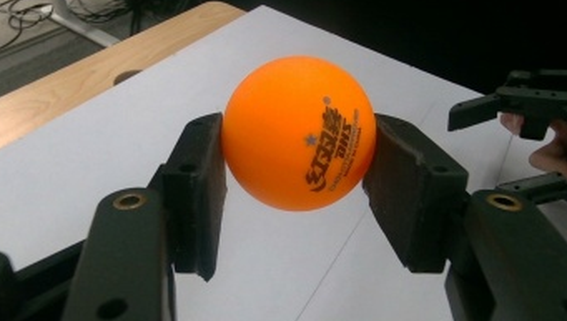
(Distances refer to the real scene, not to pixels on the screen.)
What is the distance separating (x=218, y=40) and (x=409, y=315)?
40.3 centimetres

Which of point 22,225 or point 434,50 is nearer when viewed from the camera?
point 22,225

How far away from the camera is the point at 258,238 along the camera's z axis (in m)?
0.29

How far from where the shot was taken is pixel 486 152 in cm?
39.9

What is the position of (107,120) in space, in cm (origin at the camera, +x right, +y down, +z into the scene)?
(-17.6, -4.0, 35.6)

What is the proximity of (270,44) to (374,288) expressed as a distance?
1.171 ft

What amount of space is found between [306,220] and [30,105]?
33.1 cm

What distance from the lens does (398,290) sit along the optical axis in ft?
0.89

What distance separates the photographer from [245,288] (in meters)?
0.26

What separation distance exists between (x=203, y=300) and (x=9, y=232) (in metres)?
0.16

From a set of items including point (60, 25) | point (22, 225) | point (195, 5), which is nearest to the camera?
point (22, 225)

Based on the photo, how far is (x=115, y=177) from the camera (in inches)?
12.15

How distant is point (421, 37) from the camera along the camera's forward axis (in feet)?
3.60

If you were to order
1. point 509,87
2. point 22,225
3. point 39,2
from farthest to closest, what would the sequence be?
point 39,2, point 509,87, point 22,225

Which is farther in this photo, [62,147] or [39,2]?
[39,2]

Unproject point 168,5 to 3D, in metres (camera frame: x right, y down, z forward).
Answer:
(-0.560, -0.752, 1.763)

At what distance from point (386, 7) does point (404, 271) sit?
41.26 inches

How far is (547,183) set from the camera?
248 millimetres

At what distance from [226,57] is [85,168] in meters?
0.23

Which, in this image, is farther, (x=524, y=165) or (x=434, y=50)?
(x=434, y=50)

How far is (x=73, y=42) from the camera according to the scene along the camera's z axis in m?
1.67

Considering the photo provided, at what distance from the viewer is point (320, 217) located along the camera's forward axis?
310 mm

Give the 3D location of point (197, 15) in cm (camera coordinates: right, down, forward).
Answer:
(-13.9, -23.1, 58.2)
